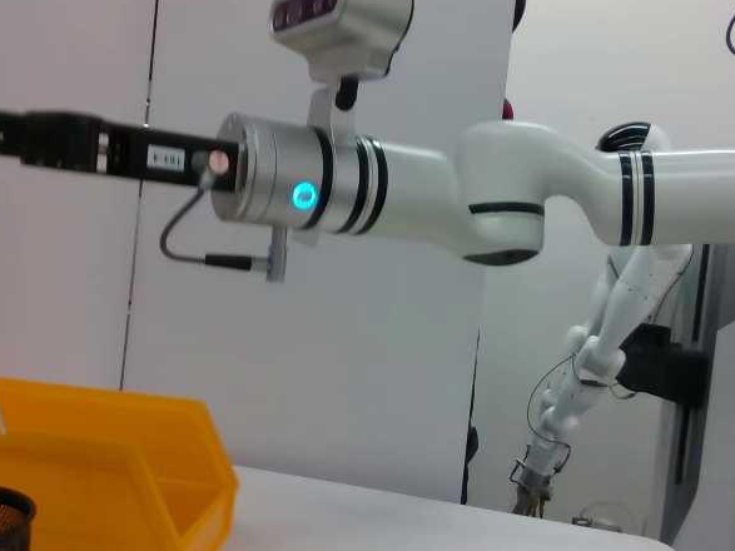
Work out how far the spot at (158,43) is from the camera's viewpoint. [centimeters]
88.2 centimeters or so.
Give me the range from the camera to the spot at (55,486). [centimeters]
Approximately 44.7 centimeters.
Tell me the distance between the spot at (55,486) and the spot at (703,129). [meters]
About 2.456 meters.
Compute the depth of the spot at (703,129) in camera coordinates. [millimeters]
I'd estimate 2477 millimeters.
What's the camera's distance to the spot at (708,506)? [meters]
Its depth is about 1.912 meters.
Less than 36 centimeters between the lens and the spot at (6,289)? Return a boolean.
False
